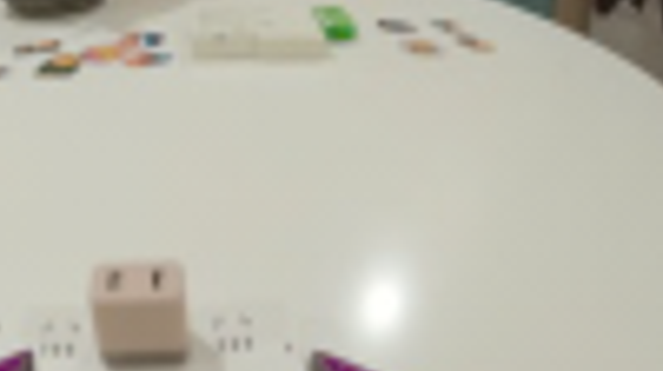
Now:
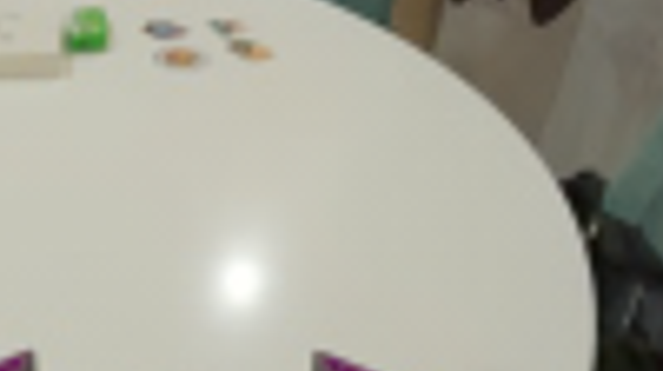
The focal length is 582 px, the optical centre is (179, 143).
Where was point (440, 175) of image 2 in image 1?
[653, 139]
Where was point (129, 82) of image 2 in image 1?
[386, 67]
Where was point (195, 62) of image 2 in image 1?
[436, 53]
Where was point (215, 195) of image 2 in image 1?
[503, 150]
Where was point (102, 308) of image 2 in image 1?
[455, 233]
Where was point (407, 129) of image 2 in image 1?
[619, 105]
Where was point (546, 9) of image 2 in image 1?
out of view
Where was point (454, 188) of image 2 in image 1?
out of view
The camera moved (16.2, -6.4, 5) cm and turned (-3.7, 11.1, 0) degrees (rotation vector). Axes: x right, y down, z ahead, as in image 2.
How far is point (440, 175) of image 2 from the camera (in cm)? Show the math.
In image 1: (653, 139)
Lens distortion: too large to triangulate
Depth ≈ 48.0 cm
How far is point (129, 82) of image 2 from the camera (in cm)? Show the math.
In image 1: (386, 67)
Lens distortion: too large to triangulate
Depth ≈ 58.3 cm
